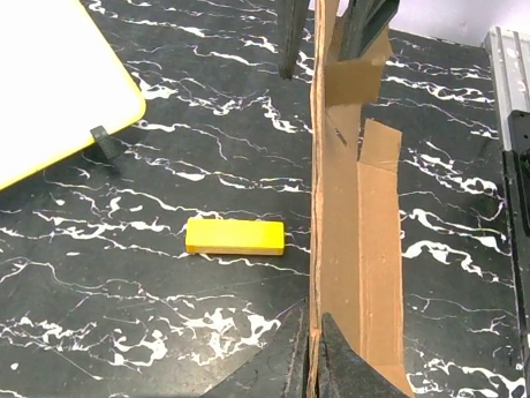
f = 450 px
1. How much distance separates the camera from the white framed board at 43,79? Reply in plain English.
Measured from the camera, the white framed board at 43,79 is 16.0 in away.
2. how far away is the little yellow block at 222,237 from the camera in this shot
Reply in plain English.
Measured from the camera, the little yellow block at 222,237 is 16.0 in away.
